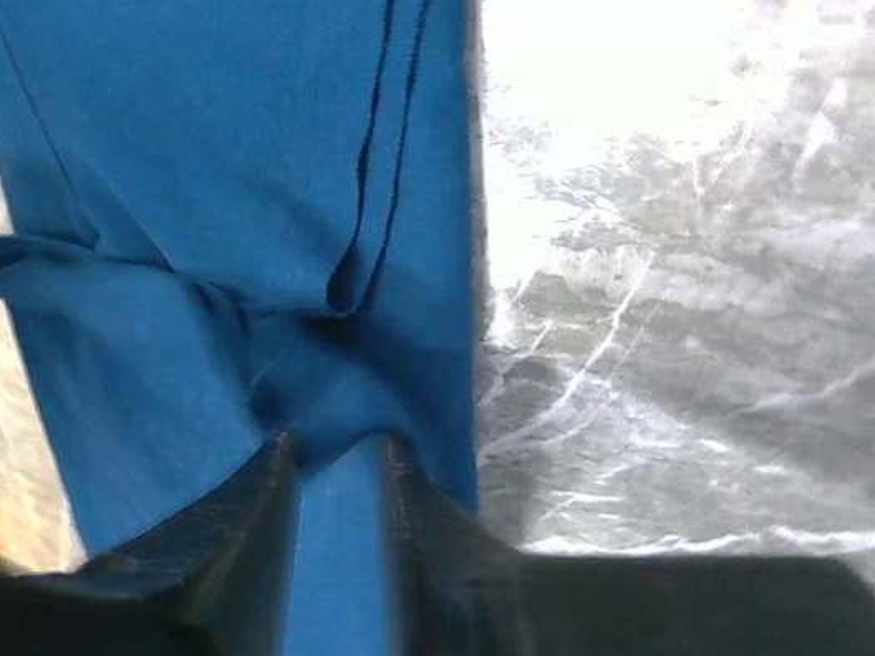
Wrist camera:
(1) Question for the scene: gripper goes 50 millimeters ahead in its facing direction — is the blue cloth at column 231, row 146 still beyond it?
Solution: yep
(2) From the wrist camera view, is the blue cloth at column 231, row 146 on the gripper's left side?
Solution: yep
